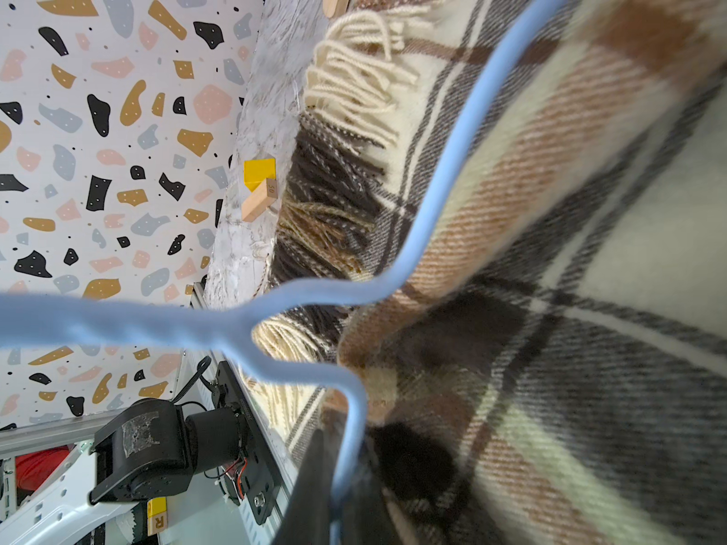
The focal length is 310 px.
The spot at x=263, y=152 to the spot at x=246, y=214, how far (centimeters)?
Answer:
8.3 cm
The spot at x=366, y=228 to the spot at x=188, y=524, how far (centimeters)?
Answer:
64.5 cm
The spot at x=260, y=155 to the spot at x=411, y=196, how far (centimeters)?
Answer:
31.9 cm
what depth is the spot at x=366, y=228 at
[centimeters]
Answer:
20.2 cm
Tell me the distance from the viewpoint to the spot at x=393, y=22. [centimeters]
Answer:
18.6 cm
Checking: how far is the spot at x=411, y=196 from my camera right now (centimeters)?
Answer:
17.0 cm
